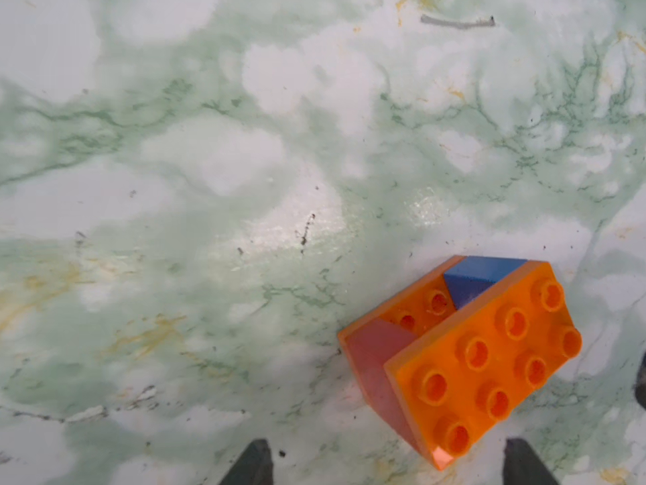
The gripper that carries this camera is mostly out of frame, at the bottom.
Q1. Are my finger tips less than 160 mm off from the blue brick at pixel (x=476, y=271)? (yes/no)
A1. Yes.

